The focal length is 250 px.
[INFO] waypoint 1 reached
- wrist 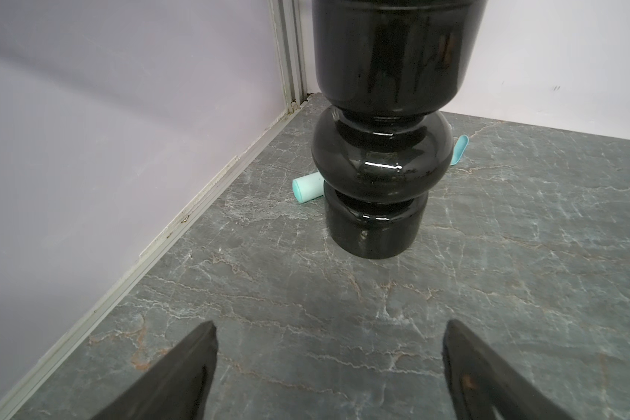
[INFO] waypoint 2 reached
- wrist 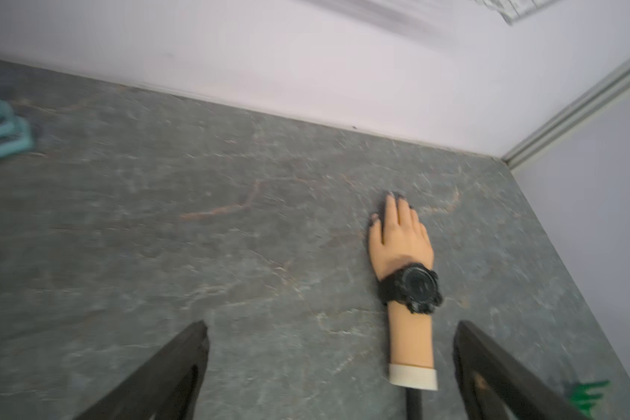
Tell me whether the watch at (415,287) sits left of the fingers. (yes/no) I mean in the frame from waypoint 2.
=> No
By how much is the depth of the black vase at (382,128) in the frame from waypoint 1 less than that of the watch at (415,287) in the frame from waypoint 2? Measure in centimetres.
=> 12.8cm
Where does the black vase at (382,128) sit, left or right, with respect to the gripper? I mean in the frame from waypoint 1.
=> Right
